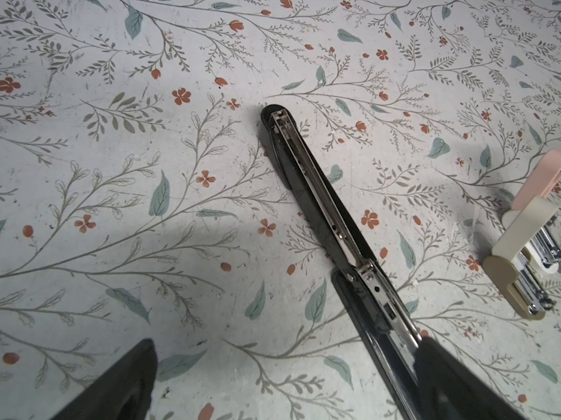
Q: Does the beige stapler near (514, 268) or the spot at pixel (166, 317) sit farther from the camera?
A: beige stapler near (514, 268)
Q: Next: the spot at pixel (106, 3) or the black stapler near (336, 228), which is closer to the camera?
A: black stapler near (336, 228)
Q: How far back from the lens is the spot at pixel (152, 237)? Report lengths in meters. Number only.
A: 0.193
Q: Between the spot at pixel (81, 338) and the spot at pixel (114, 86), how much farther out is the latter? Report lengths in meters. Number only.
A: 0.059
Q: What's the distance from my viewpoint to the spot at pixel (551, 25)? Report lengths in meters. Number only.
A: 0.413
